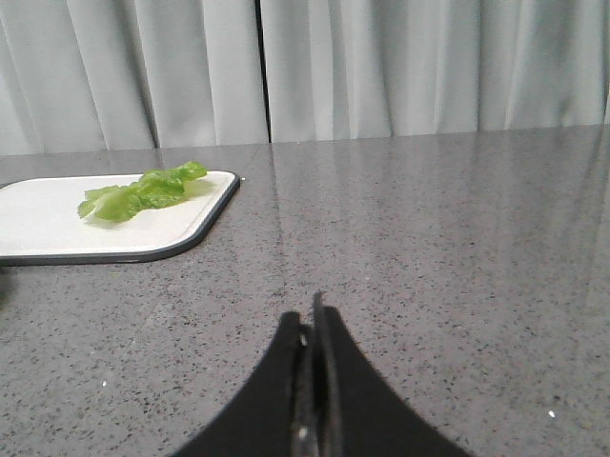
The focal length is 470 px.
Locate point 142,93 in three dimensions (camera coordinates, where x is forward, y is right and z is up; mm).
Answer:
(777, -263, 204)

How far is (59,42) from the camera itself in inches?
29.24

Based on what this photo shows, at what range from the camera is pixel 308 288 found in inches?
13.30

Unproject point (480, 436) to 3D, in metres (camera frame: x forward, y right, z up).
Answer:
(0.210, 0.079, -0.097)

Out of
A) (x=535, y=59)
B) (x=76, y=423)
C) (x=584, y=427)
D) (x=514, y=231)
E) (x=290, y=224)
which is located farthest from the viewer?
(x=535, y=59)

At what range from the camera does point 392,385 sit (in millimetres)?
242

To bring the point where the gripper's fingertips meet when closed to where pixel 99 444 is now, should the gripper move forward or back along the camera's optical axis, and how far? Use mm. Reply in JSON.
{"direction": "forward", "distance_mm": 104}

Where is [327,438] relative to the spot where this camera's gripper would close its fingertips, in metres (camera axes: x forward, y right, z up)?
(-0.038, 0.001, -0.005)

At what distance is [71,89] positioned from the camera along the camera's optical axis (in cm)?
76.9

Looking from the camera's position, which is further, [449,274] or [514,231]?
[514,231]

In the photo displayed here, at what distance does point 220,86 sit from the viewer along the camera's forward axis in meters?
0.75

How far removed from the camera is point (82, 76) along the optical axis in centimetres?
76.5

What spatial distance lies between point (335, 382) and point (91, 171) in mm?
679

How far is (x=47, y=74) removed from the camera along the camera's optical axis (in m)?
0.76

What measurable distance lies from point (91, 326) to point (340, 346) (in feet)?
0.88

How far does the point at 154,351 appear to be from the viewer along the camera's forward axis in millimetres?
281

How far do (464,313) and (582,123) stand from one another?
59.3 cm

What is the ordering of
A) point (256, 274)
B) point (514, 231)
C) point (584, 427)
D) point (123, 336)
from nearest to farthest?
point (584, 427), point (123, 336), point (256, 274), point (514, 231)

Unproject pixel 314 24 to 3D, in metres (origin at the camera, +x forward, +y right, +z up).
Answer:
(0.710, 0.018, 0.291)

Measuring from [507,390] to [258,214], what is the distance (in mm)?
299

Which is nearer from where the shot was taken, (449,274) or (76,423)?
(76,423)

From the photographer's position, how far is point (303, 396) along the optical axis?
0.09 meters

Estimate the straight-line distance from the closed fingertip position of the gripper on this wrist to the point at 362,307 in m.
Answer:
0.20

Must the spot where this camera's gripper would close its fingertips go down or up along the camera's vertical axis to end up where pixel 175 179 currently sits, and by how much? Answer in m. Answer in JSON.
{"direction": "up", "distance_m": 0.073}

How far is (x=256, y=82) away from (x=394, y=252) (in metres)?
0.46

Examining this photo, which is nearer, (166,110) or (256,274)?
(256,274)

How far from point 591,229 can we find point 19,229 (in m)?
0.52
